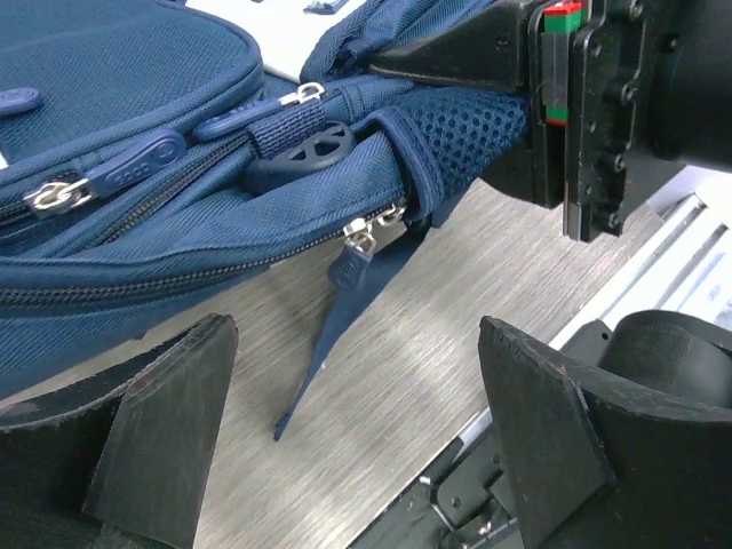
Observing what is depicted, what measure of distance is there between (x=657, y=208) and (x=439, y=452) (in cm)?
36.2

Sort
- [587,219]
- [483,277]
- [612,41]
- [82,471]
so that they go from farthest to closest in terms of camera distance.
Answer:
[483,277] → [587,219] → [612,41] → [82,471]

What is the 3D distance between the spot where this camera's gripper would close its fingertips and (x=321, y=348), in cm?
15.3

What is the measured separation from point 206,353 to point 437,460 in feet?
0.725

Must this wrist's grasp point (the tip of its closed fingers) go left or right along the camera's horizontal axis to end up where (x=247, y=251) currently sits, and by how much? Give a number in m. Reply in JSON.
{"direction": "left", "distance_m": 0.029}

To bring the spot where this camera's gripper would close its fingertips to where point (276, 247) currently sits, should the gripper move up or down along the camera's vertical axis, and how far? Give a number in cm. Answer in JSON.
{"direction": "up", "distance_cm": 2.6}

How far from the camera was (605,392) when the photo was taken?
0.085m

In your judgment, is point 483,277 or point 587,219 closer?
point 587,219

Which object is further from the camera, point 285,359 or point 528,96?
point 285,359

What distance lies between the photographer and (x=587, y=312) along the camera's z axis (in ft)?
1.217

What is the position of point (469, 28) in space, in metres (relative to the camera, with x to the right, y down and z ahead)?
(0.030, -0.072, 0.129)

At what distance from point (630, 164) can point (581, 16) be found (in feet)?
0.147

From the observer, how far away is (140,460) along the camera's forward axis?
8.5 cm

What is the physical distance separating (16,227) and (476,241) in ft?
1.005

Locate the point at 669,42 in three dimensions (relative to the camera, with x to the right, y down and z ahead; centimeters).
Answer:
(7.9, -6.1, 11.6)

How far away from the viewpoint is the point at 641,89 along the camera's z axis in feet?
0.393

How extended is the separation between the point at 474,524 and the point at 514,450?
0.194 m

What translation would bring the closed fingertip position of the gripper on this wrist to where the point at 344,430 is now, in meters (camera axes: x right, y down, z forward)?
(-0.011, 0.080, 0.139)

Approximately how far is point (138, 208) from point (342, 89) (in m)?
0.075

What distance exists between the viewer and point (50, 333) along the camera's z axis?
119 millimetres

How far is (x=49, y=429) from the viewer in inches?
2.42

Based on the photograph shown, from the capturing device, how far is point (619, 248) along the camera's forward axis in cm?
40.8

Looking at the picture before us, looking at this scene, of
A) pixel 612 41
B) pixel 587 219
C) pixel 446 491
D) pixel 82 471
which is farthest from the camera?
pixel 446 491

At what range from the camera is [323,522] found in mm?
266

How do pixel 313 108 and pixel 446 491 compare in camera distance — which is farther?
pixel 446 491

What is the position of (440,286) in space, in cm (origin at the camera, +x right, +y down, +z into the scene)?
(5.6, 0.7, 34.4)

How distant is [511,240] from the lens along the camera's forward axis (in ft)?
1.242
